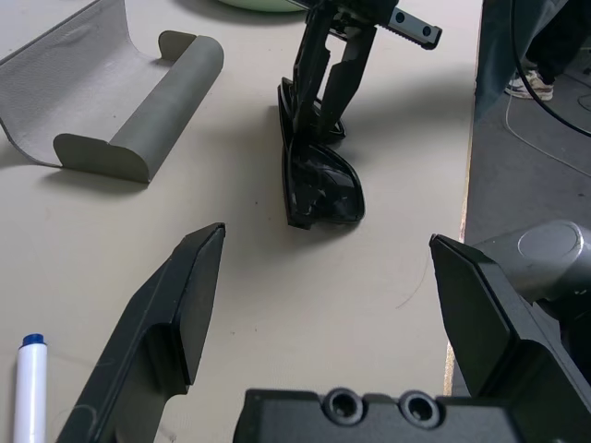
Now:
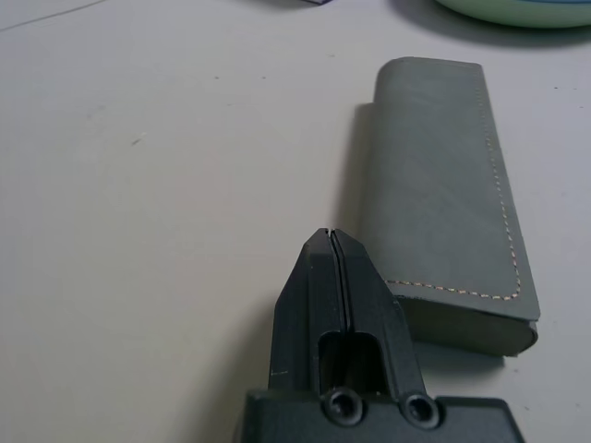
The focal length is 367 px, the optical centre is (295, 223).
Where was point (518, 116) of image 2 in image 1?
[250, 67]
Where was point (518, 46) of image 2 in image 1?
[266, 23]
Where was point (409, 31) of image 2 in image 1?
[189, 12]
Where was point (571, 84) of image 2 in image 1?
[291, 47]
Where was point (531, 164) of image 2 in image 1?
[247, 94]
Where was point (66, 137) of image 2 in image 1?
out of view
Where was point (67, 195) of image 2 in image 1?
out of view
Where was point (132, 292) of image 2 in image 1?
out of view
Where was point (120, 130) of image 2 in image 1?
out of view
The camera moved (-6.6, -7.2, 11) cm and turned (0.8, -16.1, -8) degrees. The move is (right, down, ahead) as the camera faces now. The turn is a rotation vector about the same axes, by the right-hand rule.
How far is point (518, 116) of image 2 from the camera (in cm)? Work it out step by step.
In image 1: (250, 67)
Lens distortion: small
Corrected for the turn = (250, 67) rotated by (-0.8, 16.1, 8) degrees = (376, 73)
Shift in x = 376 − 518 = -142 px
Pixels from centre = 376 − 295 = 81 px
Depth = (focal length × move right − pixels from centre × move ahead) / shift = (367 × (-6.6) − 81 × 11) / (-142) = (-2422.2 − 891) / (-142) = -3313.2 / (-142) = 23.3 cm
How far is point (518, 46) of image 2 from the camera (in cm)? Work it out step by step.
In image 1: (266, 23)
Lens distortion: small
Corrected for the turn = (266, 23) rotated by (-0.8, 16.1, 8) degrees = (398, 29)
Shift in x = 398 − 518 = -120 px
Pixels from centre = 398 − 295 = 103 px
Depth = (focal length × move right − pixels from centre × move ahead) / shift = (367 × (-6.6) − 103 × 11) / (-120) = (-2422.2 − 1133) / (-120) = -3555.2 / (-120) = 29.6 cm
